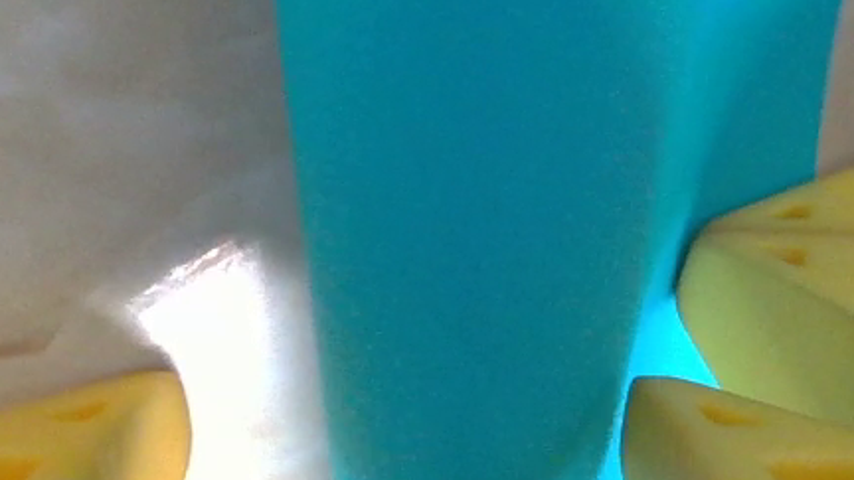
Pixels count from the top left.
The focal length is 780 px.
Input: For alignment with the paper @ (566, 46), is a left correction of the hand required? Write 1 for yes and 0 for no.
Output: 0
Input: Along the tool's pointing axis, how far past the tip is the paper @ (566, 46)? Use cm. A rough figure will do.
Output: 2
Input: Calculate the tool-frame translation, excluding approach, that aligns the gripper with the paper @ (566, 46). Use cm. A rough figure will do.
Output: right by 2; up by 4
